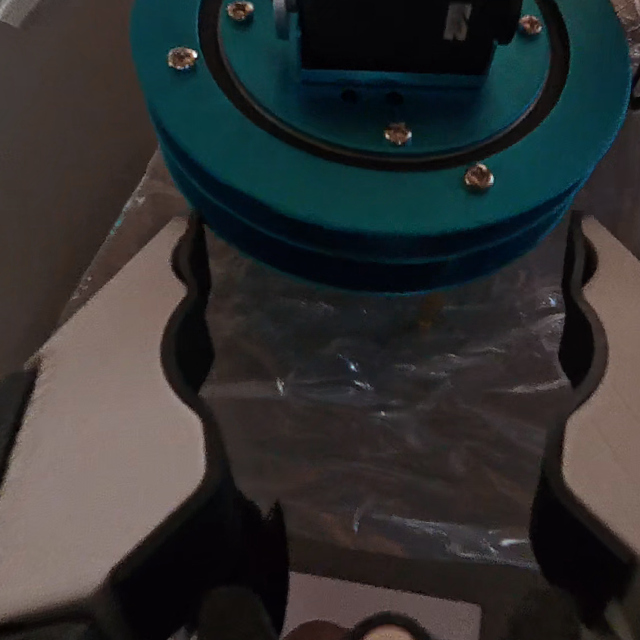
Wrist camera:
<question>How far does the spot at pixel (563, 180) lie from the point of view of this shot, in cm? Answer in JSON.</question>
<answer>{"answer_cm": 12.3}</answer>
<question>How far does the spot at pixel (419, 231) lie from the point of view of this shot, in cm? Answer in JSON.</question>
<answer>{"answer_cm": 11.8}</answer>
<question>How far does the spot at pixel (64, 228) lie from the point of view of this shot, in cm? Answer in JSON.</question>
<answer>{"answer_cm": 20.7}</answer>
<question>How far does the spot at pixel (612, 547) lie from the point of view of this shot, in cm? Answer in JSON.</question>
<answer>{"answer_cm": 6.4}</answer>
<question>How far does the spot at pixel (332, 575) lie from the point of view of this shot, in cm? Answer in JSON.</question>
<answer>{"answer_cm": 16.6}</answer>
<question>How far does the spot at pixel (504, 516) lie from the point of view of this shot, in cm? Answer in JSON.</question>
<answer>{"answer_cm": 17.0}</answer>
